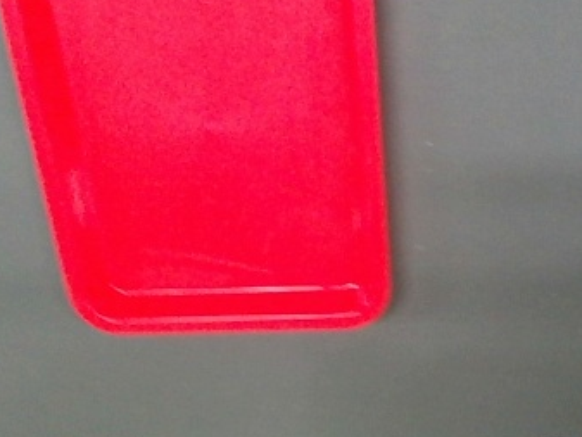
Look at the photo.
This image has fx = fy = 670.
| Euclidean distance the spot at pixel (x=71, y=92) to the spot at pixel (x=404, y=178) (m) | 0.267 |
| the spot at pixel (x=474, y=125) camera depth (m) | 0.500 |
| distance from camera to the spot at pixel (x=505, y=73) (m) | 0.483 |
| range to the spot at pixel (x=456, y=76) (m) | 0.490 |
